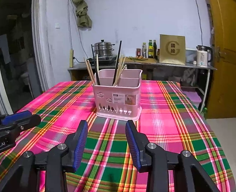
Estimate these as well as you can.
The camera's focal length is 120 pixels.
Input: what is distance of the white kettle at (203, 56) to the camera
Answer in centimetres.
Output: ~99.4 centimetres
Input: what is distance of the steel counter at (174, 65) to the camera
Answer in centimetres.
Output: ~111.2 centimetres
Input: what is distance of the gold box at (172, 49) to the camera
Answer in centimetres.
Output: ~108.0 centimetres
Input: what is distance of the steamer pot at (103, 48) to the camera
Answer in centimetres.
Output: ~139.1 centimetres
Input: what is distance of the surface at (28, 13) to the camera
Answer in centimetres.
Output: ~134.5 centimetres
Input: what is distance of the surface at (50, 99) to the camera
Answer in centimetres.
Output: ~53.2 centimetres
